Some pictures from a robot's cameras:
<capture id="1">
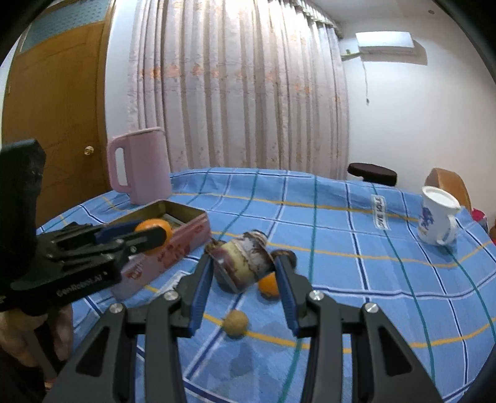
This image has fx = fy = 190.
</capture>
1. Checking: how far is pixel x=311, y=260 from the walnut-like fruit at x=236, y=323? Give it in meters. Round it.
0.15 m
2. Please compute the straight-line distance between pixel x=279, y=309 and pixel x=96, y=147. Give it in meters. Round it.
1.26 m
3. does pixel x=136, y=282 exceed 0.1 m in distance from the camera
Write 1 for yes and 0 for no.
1
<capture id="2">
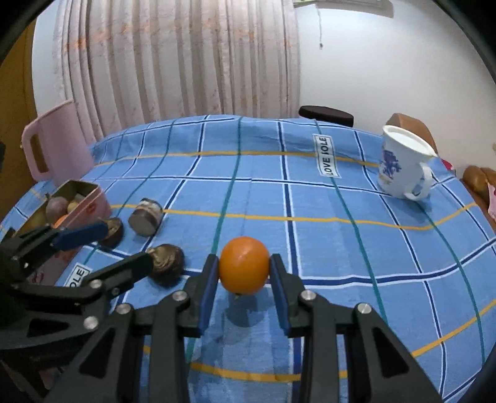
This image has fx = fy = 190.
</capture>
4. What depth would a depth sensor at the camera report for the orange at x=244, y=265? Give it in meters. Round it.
0.11 m
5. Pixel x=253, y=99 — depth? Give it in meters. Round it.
1.61 m
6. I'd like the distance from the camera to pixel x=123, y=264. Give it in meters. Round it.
0.10 m
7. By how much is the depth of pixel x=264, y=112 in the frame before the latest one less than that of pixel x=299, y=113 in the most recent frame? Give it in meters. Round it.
0.41 m
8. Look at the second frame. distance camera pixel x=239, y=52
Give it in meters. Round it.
1.20 m
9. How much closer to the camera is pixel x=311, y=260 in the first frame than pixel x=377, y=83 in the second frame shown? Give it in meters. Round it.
1.15 m
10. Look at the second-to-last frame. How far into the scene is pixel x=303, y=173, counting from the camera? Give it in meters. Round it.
0.46 m
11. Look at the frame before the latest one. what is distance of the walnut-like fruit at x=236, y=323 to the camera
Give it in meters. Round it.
0.15 m
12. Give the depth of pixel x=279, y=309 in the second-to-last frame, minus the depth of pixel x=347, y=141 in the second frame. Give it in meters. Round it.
-0.11 m
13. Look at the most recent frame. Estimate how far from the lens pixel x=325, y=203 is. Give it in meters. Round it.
0.23 m
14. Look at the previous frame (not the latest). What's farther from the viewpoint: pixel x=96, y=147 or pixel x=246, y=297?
Pixel x=96, y=147
